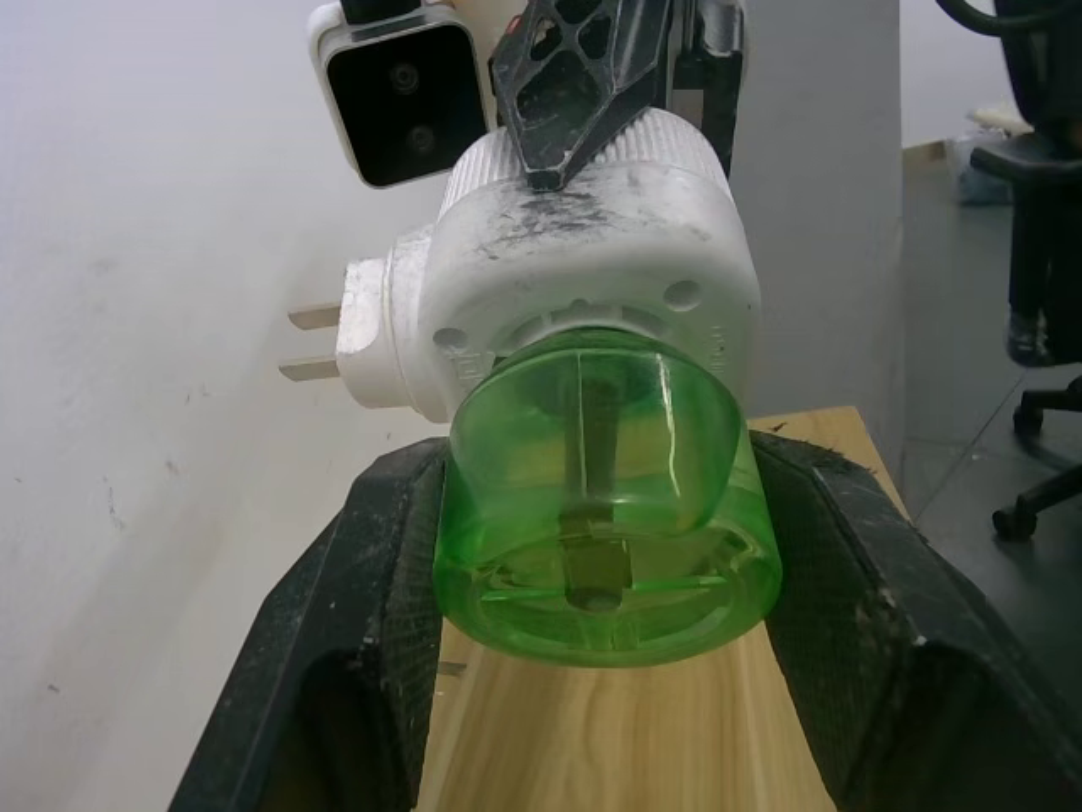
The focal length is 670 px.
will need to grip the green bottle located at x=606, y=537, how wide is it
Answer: 3.9 centimetres, roughly.
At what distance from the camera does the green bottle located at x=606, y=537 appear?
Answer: Roughly 7.4 centimetres.
